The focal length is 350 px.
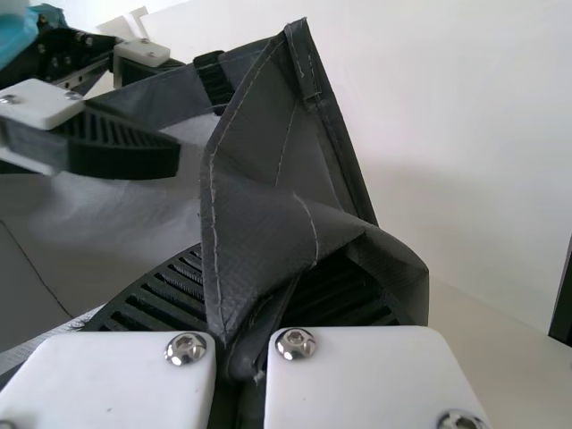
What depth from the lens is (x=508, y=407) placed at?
34.7 cm

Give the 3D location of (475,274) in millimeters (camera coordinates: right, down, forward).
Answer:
(228, 73, 421)

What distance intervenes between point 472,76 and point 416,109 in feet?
0.216

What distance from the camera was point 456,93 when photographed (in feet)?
0.989

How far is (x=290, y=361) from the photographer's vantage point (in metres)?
0.065

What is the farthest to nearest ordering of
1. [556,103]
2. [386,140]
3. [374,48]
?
[386,140] > [374,48] > [556,103]

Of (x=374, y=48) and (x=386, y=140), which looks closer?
(x=374, y=48)

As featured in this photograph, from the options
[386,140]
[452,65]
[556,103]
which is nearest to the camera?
[556,103]

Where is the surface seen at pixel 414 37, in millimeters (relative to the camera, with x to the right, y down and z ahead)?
(110, -152, 301)

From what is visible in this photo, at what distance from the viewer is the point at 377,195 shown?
0.475 metres

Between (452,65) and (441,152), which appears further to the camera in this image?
(441,152)

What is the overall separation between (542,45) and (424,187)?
0.185 meters

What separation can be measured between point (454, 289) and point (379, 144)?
0.221 m

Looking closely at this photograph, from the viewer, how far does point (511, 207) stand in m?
0.327

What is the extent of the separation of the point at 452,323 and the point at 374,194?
0.619ft

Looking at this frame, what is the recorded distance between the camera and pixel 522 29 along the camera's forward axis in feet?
0.780

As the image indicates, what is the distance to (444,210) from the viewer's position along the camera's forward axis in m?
0.396

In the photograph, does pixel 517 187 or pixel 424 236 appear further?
pixel 424 236

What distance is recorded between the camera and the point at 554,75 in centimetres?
23.9

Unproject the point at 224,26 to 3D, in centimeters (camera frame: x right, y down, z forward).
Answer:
(-9.2, -27.9, 51.9)

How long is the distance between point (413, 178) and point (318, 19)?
203mm

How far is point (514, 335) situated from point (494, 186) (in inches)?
7.51

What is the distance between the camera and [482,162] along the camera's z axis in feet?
1.058
